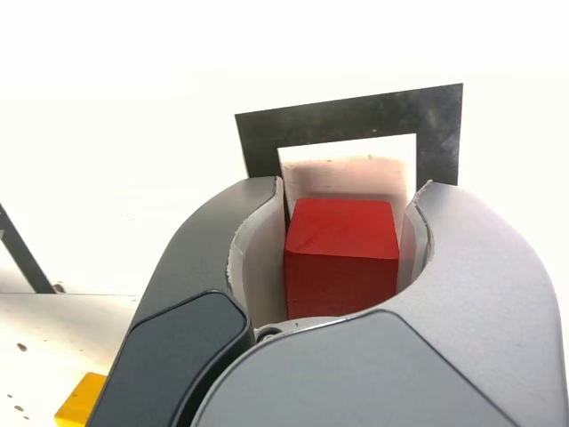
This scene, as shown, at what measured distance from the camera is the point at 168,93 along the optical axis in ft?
0.536

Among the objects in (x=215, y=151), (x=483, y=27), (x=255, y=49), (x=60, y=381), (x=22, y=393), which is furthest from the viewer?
(x=22, y=393)

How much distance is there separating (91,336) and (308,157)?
0.768ft

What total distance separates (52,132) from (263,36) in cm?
13.0

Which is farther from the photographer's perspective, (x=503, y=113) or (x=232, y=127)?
(x=232, y=127)

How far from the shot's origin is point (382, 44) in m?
0.135

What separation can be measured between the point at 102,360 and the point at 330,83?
0.932ft

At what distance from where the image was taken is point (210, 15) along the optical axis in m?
0.143

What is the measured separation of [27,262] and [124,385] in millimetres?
242

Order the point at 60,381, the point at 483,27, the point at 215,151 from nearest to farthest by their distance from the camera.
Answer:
the point at 483,27
the point at 215,151
the point at 60,381

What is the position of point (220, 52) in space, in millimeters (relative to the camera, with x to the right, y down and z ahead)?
(-26, -70, 149)

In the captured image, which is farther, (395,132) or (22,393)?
(22,393)

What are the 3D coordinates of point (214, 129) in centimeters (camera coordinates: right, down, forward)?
(-3.2, -4.1, 16.7)

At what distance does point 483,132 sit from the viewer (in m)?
0.143

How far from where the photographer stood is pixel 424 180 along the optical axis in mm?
157

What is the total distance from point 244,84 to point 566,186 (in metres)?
0.145

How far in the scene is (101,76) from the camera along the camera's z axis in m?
0.166

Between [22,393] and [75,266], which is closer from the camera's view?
[75,266]

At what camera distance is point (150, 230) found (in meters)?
0.207

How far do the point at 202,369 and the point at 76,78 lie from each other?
0.551ft

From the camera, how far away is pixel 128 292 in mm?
238

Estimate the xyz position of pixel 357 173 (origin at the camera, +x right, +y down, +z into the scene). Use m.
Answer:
(0.035, -0.019, 0.162)

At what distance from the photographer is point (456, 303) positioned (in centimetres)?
6.2
